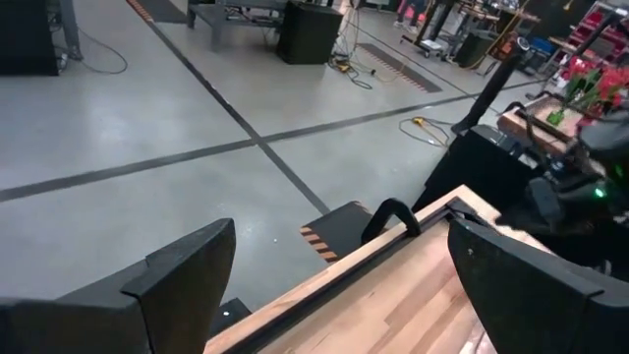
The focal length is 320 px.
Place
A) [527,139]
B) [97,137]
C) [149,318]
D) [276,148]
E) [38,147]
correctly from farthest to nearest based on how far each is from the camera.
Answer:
[276,148]
[97,137]
[38,147]
[527,139]
[149,318]

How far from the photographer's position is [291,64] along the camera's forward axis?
357.2 centimetres

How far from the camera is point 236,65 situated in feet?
10.23

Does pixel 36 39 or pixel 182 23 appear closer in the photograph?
pixel 36 39

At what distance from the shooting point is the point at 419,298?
0.54 metres

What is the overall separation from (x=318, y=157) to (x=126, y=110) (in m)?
1.34

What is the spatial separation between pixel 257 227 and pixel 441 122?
2.74 metres

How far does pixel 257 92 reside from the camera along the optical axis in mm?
2827

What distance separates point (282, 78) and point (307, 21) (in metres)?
0.69

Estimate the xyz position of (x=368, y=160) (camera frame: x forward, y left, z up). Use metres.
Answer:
(2.535, -0.409, 0.152)

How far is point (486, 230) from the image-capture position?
0.314ft

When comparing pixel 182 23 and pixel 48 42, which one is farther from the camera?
pixel 182 23

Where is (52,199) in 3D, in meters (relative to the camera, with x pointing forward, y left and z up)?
(1.446, 1.213, -0.088)

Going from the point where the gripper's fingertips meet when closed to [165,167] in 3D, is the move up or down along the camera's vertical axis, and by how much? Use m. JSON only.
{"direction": "up", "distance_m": 0.089}

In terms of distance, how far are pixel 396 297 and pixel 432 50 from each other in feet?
19.29

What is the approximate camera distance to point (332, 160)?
238.9cm

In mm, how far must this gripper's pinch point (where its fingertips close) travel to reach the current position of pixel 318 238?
1653

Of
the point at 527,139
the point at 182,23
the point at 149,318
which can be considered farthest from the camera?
the point at 182,23

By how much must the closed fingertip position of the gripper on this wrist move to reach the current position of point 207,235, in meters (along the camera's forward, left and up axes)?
(-0.020, 0.041, 0.003)

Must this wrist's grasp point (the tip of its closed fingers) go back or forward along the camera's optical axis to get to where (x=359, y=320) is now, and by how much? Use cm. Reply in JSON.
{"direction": "forward", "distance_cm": 36.2}

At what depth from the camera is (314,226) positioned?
1.79m

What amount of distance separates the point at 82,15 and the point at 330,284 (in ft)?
12.11

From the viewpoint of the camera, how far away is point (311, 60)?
12.177 ft

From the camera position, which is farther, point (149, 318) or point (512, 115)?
point (512, 115)

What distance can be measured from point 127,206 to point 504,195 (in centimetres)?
186.3

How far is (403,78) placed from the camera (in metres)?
4.42

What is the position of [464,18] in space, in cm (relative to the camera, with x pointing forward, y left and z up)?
(531.0, -248.9, 272.3)
